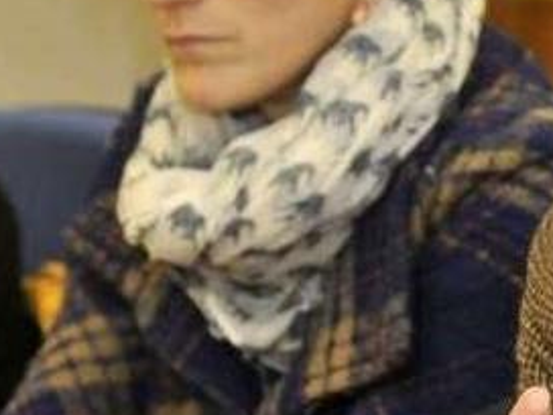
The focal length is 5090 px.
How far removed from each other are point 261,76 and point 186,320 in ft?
0.79

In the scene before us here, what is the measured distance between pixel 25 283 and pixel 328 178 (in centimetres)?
139

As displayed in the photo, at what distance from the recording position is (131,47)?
6.96 metres

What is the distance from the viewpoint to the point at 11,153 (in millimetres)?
6072

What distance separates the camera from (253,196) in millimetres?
4585

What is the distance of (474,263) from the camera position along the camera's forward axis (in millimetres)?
4408

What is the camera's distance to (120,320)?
16.1 feet

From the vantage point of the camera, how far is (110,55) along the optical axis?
274 inches

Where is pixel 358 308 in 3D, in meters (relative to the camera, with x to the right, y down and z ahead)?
(0.07, 0.09, 4.49)

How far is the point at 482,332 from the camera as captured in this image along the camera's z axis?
173 inches

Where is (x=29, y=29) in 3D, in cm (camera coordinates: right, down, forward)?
(-34, -24, 696)

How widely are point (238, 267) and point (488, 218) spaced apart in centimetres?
30

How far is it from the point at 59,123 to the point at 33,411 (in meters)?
1.27

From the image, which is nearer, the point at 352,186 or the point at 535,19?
the point at 352,186

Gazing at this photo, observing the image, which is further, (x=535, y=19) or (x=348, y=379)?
(x=535, y=19)

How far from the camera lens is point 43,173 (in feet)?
19.8

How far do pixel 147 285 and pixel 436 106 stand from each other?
1.37ft

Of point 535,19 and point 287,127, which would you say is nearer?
point 287,127

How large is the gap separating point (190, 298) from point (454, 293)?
45cm

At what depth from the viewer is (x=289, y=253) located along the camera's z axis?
15.1ft

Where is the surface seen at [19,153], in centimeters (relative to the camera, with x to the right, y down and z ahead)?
(-31, -6, 607)
